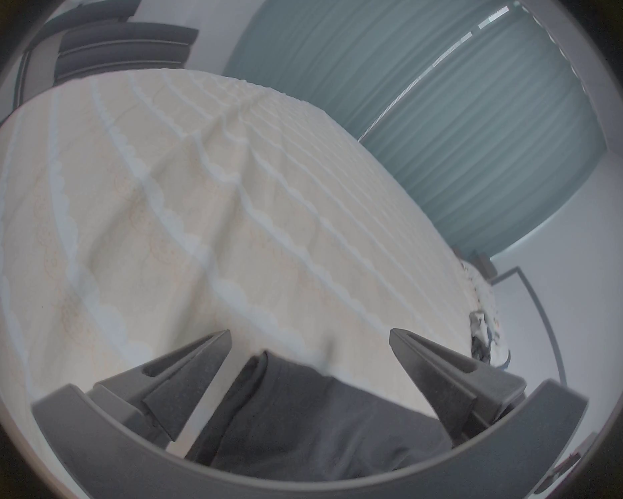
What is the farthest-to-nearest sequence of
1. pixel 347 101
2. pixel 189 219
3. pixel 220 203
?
1. pixel 347 101
2. pixel 220 203
3. pixel 189 219

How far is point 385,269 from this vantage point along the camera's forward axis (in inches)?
10.72

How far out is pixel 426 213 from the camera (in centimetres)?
138.7

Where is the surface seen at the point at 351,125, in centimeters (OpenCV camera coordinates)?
(33.0, -101.3, 121.1)

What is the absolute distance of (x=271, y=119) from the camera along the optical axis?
1.118 feet

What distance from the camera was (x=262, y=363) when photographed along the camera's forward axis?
0.324 feet

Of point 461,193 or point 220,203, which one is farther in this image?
point 461,193

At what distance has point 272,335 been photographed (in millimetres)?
117

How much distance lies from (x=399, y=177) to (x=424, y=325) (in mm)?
1404

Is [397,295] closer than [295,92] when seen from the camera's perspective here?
Yes

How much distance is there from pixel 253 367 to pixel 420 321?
28.7 cm

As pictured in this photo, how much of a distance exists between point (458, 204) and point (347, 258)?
165.6cm

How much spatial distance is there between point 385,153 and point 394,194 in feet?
2.788

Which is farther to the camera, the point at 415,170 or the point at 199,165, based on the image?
the point at 415,170

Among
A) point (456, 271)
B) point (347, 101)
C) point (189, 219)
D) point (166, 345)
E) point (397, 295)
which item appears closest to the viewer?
point (166, 345)

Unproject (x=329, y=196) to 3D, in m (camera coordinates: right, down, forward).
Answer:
(0.031, -0.089, 0.286)

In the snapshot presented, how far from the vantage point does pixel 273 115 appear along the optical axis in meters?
0.368

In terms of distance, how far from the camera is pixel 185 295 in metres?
0.094

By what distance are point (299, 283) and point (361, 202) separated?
0.904 feet

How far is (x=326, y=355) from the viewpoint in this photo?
0.437 feet

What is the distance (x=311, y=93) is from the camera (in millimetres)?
1152

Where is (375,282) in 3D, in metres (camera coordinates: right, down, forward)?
(0.091, 0.046, 0.234)

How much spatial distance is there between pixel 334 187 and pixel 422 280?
0.957ft
